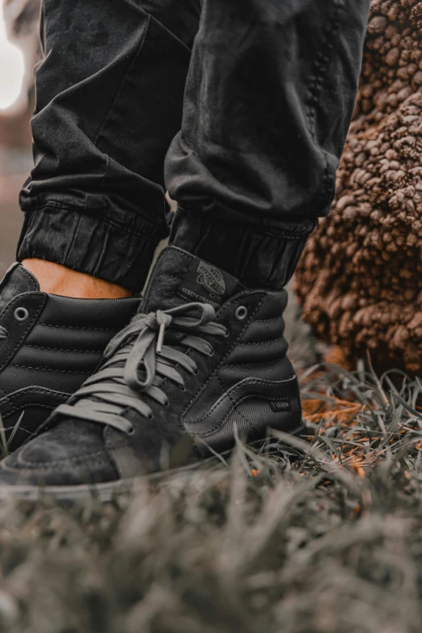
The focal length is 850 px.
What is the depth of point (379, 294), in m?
1.097
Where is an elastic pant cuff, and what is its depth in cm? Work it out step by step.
Location: (90, 244)
Edge pixels: (22, 229), (151, 259)
Span in the image = √((151 − 22)² + (259 − 229)²) = 132 px
Actual span ≈ 13.3 cm
Depth = focal length × actual span / span in the image = 850 × 13.3 / 132 = 85.6 cm
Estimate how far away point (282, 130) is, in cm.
73.9
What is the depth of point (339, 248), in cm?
110.3
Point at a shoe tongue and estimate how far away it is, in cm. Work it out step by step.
Location: (187, 282)
Edge pixels: (148, 284), (238, 281)
Span in the image = √((238 − 148)² + (284 − 281)²) = 90 px
Actual span ≈ 8.3 cm
Depth = focal length × actual span / span in the image = 850 × 8.3 / 90 = 78.4 cm
